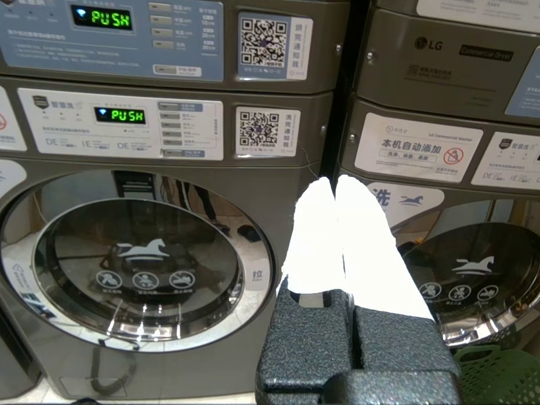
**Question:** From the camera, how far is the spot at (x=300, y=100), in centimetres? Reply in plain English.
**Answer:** The z-distance from the camera to the spot at (x=300, y=100) is 57.8 centimeters.

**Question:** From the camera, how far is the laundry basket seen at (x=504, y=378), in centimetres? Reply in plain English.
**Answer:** The scene depth at the laundry basket seen at (x=504, y=378) is 106.7 centimeters.

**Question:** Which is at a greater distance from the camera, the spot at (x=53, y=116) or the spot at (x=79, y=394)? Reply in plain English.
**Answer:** For the spot at (x=53, y=116) versus the spot at (x=79, y=394), the deeper object is the spot at (x=79, y=394).

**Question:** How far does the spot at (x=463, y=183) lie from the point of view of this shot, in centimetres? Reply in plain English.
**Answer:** The spot at (x=463, y=183) appears at a camera distance of 63.6 centimeters.

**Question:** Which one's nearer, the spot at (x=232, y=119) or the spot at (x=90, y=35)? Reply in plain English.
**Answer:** Between the spot at (x=232, y=119) and the spot at (x=90, y=35), the one closer to the camera is the spot at (x=90, y=35).

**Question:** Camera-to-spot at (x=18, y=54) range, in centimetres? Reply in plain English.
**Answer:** The photo places the spot at (x=18, y=54) at a depth of 51.6 centimeters.

